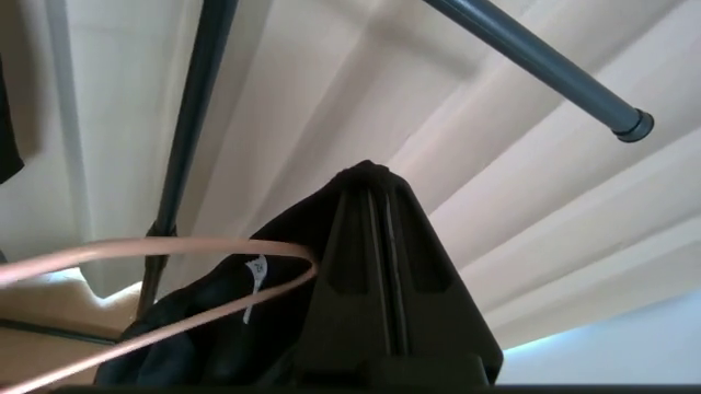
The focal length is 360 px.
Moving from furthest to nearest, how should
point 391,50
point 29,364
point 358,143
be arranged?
point 29,364, point 358,143, point 391,50

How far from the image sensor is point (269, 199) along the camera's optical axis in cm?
65.8

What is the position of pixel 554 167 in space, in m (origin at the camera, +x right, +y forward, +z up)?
(0.317, 0.534, 0.046)

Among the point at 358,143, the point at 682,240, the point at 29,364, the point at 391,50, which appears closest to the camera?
the point at 391,50

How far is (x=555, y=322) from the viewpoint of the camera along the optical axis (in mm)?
954

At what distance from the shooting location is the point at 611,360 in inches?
34.70

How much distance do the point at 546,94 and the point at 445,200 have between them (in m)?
0.235

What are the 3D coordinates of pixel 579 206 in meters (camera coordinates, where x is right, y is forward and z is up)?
(0.398, 0.597, -0.014)

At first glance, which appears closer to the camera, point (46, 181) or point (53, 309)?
point (46, 181)

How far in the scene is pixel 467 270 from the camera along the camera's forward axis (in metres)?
0.788

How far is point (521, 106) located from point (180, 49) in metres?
0.431

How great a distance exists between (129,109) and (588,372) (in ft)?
3.886

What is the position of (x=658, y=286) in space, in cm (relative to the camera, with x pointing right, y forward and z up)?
(70.9, 78.9, -20.1)

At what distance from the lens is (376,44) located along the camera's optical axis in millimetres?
414

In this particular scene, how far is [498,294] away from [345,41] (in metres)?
0.717

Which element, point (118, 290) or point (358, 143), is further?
point (118, 290)

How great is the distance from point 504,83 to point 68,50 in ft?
1.720

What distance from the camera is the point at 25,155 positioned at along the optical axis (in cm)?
59.3

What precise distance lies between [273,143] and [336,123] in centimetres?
10.9

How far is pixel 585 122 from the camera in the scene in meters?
0.466

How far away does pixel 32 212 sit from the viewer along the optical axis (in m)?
0.729

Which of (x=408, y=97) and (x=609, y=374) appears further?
(x=609, y=374)

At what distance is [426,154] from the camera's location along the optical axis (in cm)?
53.5
